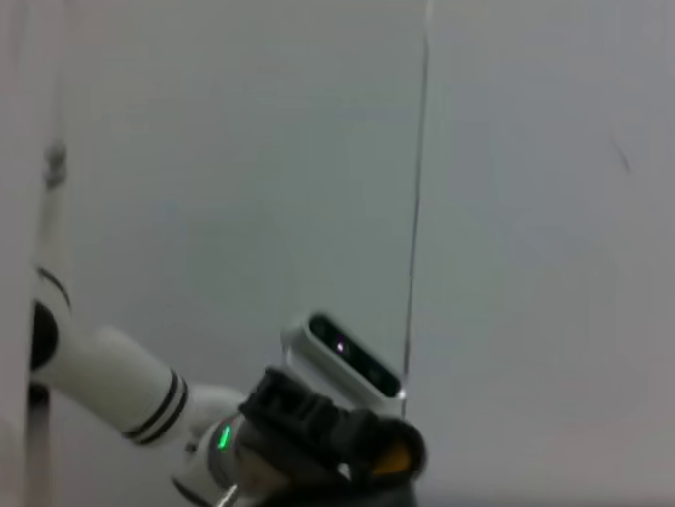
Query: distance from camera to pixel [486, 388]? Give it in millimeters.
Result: roughly 802 millimeters
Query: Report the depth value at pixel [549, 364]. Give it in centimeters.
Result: roughly 80.5 centimeters
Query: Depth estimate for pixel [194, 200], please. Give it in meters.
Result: roughly 0.754 meters
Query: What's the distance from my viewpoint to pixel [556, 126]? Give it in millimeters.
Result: roughly 777 millimeters
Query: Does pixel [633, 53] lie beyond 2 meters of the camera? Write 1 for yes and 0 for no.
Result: 0
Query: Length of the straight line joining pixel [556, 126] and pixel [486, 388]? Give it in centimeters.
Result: roughly 29.1 centimeters
